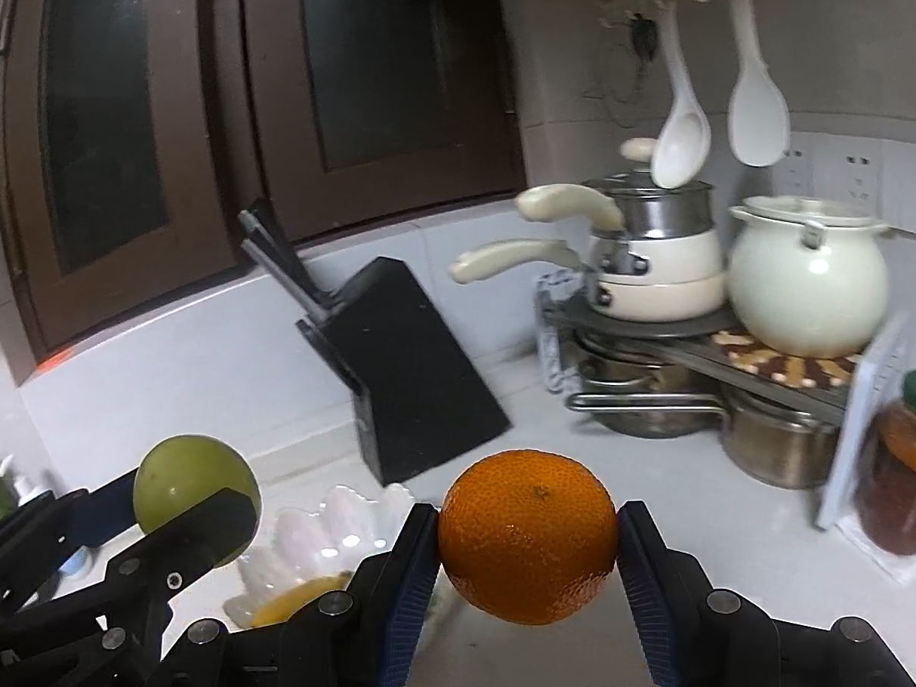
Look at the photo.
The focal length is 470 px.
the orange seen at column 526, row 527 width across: 1.7 in
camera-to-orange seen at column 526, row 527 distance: 4.0 in
